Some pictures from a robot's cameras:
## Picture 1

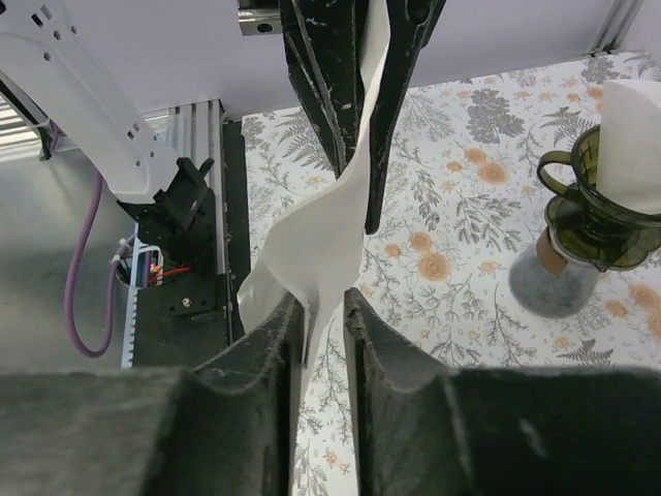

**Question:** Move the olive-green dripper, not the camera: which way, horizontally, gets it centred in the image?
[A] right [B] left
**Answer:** B

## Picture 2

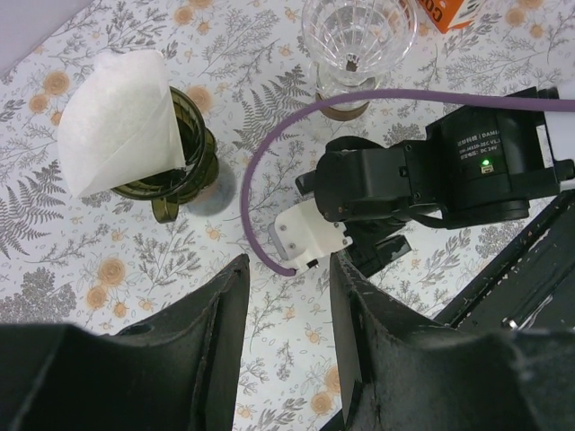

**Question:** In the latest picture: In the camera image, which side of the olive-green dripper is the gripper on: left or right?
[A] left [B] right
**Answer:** B

